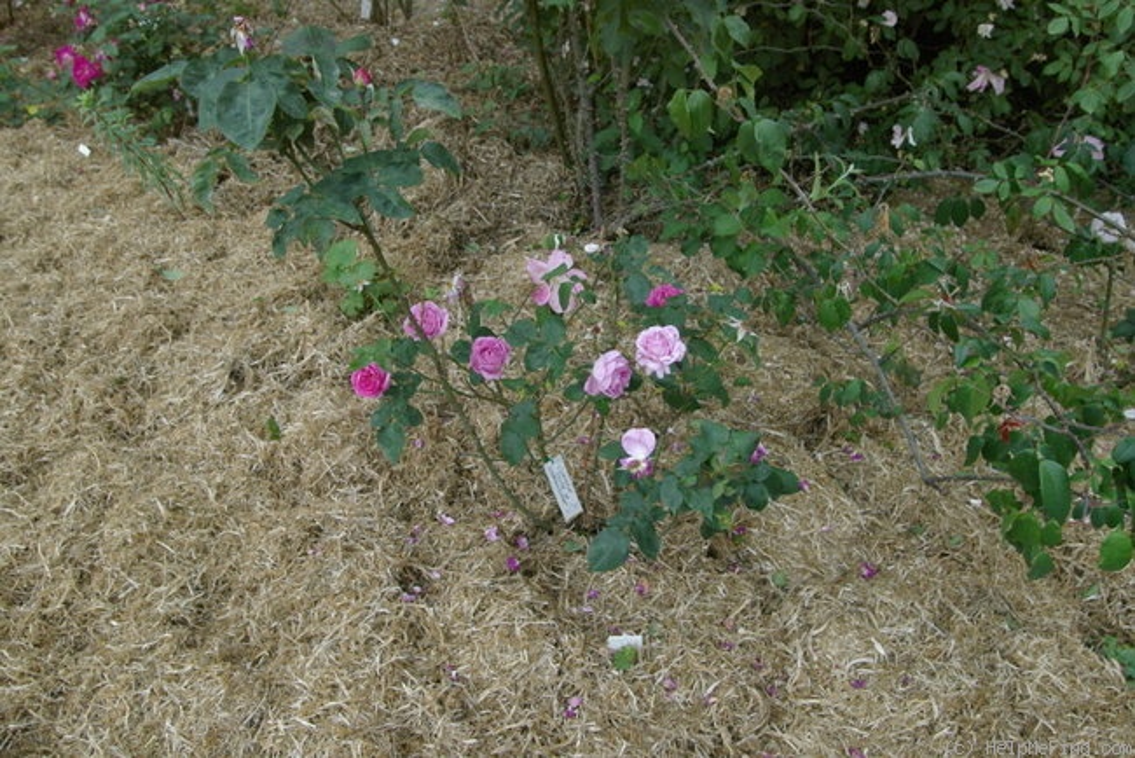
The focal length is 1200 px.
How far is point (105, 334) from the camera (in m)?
2.18
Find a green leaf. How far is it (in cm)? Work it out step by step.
Location: (245, 112)
Endpoints: (240, 145), (252, 79)
Apparent size = √((252 - 240)² + (145 - 79)²) = 67 px
Real size ≈ 6.9 cm
Distance from the camera = focal length × real size / apparent size = 1200 × 6.9 / 67 = 123.6 cm
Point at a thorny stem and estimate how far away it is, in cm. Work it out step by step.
Location: (868, 357)
Endpoints: (781, 172), (931, 486)
Apparent size = √((931 - 781)² + (486 - 172)²) = 348 px
Real size ≈ 50.3 cm
Distance from the camera = focal length × real size / apparent size = 1200 × 50.3 / 348 = 173.4 cm
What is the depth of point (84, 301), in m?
2.26
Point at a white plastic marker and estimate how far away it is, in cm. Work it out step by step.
Location: (563, 488)
Endpoints: (552, 458), (573, 517)
Apparent size = √((573 - 552)² + (517 - 458)²) = 63 px
Real size ≈ 9.2 cm
Distance from the camera = focal length × real size / apparent size = 1200 × 9.2 / 63 = 175.2 cm
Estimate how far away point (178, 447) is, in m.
1.96
